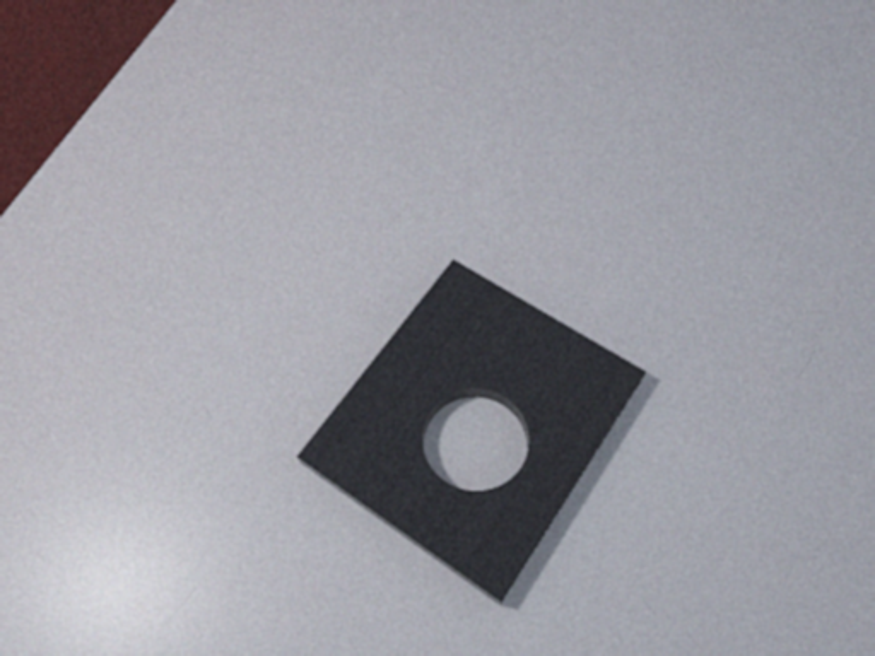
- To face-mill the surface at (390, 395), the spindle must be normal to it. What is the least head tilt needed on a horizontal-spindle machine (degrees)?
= 90
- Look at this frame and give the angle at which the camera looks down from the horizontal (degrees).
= 64
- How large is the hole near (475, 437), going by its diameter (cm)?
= 5
